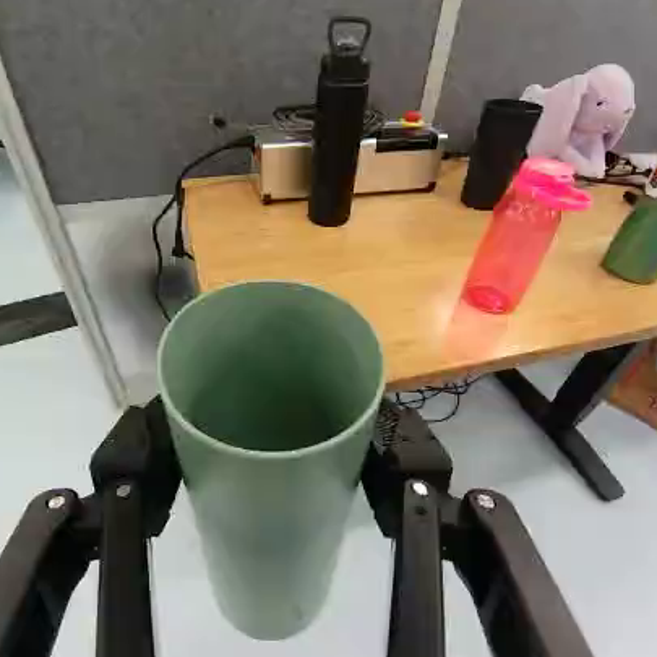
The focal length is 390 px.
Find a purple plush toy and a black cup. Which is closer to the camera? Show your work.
Purple plush toy: pixel (584, 119), depth ≈ 73.8 cm
Black cup: pixel (498, 151), depth ≈ 63.8 cm
Compare the depths: 63.8 < 73.8
Answer: black cup
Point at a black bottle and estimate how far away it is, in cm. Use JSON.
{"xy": [339, 125], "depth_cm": 56.3}
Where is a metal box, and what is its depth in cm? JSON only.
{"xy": [398, 161], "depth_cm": 71.3}
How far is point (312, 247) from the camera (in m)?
0.602
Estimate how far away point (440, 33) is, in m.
0.790
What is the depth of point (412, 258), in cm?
57.8
